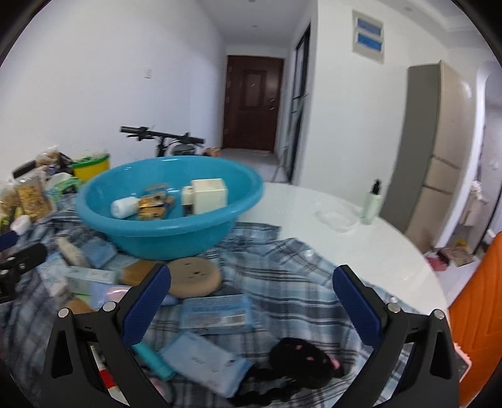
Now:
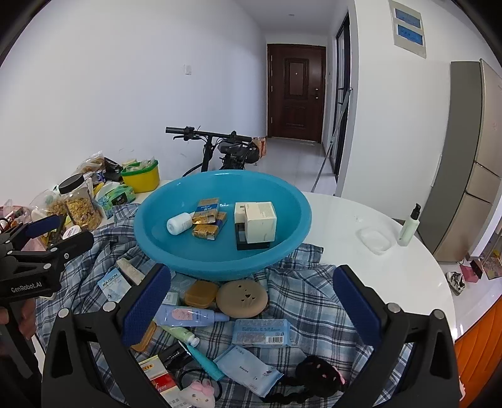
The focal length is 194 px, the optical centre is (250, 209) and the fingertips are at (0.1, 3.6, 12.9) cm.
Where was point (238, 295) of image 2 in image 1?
[185, 273]
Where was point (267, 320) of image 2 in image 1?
[222, 297]
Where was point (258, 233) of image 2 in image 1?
[207, 206]
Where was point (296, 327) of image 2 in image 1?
[259, 307]
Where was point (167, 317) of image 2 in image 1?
[102, 298]
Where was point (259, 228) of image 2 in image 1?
[207, 200]
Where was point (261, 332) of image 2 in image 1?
[215, 312]
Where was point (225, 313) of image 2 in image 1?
[171, 293]
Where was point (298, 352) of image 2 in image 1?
[267, 336]
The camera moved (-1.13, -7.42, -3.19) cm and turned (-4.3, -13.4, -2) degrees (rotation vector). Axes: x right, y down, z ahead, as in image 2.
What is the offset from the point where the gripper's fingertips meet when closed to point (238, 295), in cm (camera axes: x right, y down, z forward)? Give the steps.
Match in image 1: (185, 273)
Lens distortion: too large to triangulate
Depth ≈ 28.6 cm
Right of the camera ≈ -1.8 cm
Down from the camera ≈ 13.7 cm
From the fingertips = (right, down, depth) - fingertips = (-1.8, 13.7, 28.6) - (0.1, 3.6, 12.9) = (-1.9, 10.1, 15.7) cm
Between the fingers? no
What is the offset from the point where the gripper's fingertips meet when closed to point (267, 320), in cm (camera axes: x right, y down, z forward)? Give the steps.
Match in image 1: (222, 297)
Lens distortion: too large to triangulate
Depth ≈ 24.1 cm
Right of the camera ≈ 2.5 cm
Down from the camera ≈ 15.7 cm
From the fingertips = (right, down, depth) - fingertips = (2.5, 15.7, 24.1) - (0.1, 3.6, 12.9) = (2.4, 12.1, 11.2) cm
Between the fingers? no
